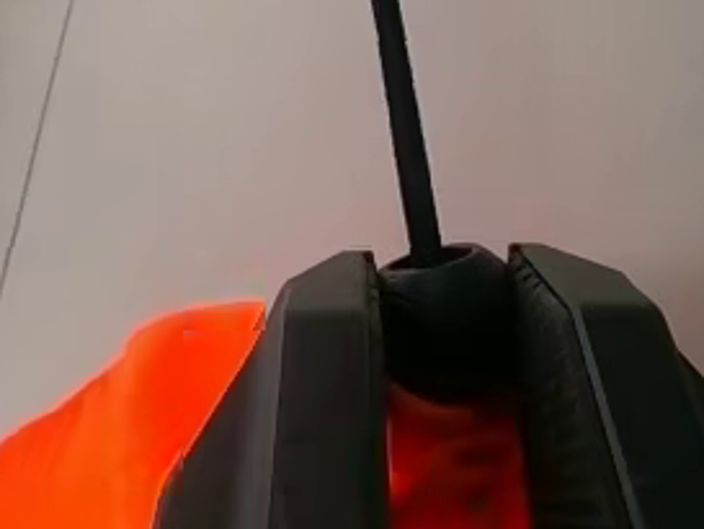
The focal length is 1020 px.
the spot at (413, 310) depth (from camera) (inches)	3.7
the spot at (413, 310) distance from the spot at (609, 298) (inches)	0.8
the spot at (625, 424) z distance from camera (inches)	2.6
